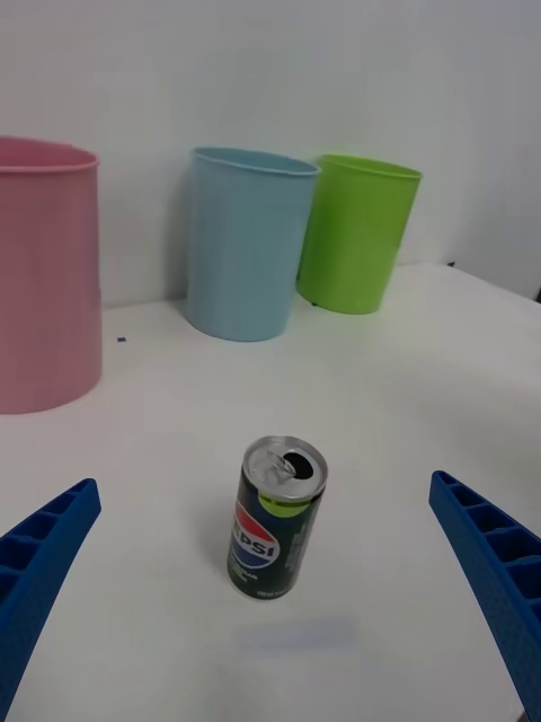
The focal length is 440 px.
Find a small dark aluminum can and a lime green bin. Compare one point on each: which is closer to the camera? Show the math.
Small dark aluminum can: at (278, 534), depth ≈ 26.2 cm
Lime green bin: at (355, 232), depth ≈ 67.8 cm
Compare the depths: 26.2 < 67.8
Closer to the camera: small dark aluminum can
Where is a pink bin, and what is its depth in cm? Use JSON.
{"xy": [44, 276], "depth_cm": 37.3}
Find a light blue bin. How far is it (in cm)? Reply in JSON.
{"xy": [246, 243], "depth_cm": 54.1}
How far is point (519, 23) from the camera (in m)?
0.796
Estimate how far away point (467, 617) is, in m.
0.307
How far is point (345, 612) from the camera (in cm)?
29.8
